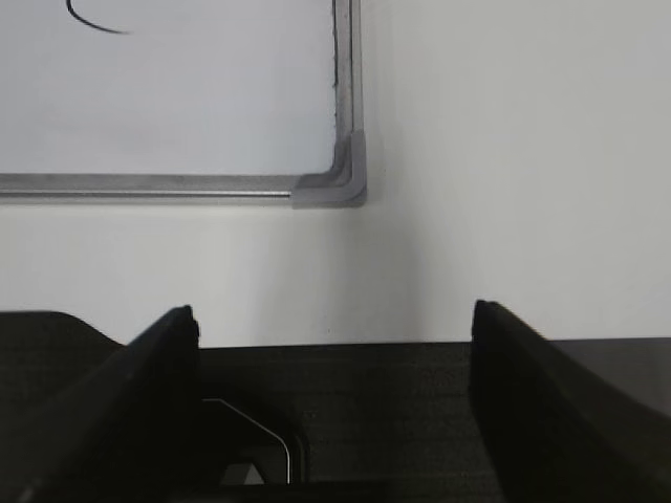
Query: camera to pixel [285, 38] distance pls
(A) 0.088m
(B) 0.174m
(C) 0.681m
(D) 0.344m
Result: (D)
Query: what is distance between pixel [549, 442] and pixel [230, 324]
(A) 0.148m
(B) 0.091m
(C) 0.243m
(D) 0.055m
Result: (C)
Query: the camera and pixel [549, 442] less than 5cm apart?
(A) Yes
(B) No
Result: (B)
